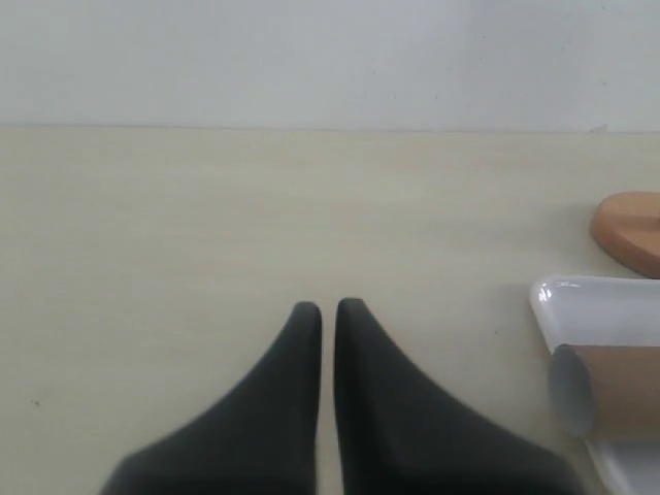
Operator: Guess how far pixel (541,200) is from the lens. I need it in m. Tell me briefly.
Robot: Pixel (541,200) lies at roughly 0.534m from the camera.
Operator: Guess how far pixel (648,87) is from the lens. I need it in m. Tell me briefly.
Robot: Pixel (648,87) lies at roughly 0.650m from the camera.
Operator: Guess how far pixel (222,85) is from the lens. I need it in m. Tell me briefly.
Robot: Pixel (222,85) lies at roughly 0.644m from the camera.
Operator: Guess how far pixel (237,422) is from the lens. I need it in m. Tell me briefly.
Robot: Pixel (237,422) lies at roughly 0.066m from the camera.
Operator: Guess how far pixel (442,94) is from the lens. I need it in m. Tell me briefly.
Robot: Pixel (442,94) lies at roughly 0.654m from the camera.
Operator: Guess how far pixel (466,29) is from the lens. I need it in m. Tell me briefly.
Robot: Pixel (466,29) lies at roughly 0.610m from the camera.
